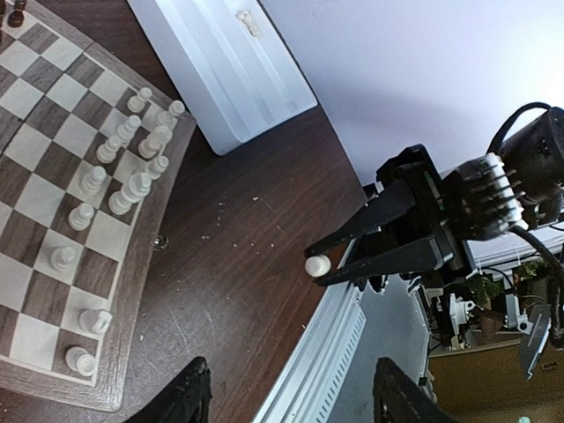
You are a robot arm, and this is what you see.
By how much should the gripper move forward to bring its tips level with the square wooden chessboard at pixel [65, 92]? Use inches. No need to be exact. 6 in.
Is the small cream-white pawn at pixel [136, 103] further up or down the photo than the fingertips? Up.
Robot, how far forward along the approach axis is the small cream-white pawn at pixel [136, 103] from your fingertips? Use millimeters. 189 mm.
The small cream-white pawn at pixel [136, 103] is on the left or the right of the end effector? Left.
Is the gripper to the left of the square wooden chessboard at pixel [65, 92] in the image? No.
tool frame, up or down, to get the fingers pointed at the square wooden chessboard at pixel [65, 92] Up.
